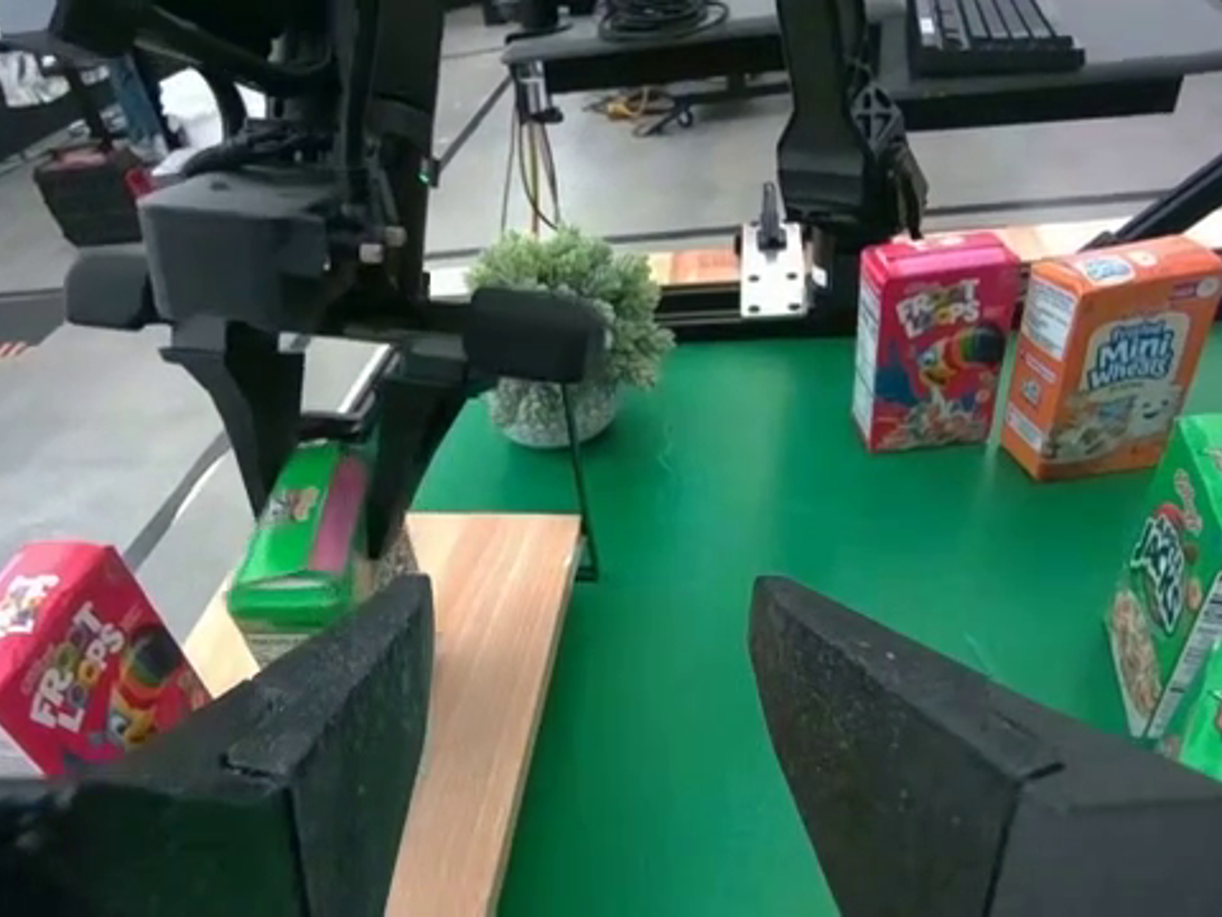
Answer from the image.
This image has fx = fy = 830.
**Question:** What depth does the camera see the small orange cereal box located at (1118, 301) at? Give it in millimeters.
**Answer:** 405 millimeters

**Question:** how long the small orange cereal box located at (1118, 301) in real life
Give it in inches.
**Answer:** 5.0 inches

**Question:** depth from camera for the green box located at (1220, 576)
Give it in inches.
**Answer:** 11.0 inches

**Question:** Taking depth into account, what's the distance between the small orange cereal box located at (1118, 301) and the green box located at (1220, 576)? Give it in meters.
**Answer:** 0.182 meters

